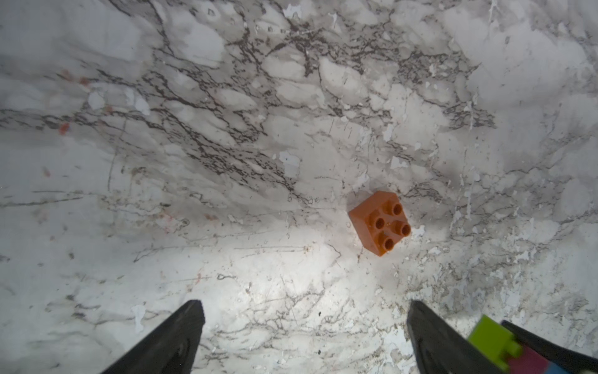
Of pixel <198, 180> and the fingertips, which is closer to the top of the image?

pixel <198, 180>

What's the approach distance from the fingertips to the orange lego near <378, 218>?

5.6 cm

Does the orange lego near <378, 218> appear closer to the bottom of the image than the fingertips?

no

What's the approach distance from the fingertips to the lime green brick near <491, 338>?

2.6 cm

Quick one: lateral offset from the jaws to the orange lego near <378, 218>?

5.2 cm right

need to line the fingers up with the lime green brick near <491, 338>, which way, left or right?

right

